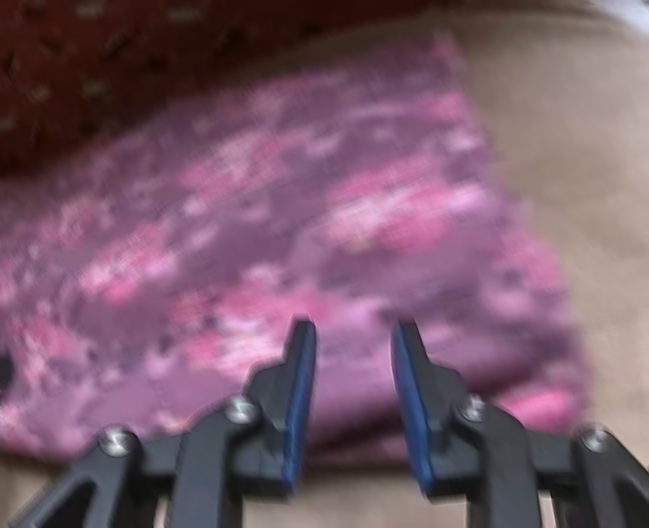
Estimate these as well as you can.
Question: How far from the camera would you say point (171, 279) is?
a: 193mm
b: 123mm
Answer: a

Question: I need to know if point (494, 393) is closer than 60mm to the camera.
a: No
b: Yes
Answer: a

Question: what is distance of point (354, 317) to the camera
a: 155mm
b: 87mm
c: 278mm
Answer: a

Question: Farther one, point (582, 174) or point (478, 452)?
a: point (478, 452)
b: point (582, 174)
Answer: b

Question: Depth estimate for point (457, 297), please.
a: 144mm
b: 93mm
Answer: a

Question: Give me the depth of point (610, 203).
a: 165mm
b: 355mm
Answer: a

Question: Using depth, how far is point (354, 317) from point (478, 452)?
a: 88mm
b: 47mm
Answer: a

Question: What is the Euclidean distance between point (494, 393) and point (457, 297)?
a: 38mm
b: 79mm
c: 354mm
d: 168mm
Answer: a

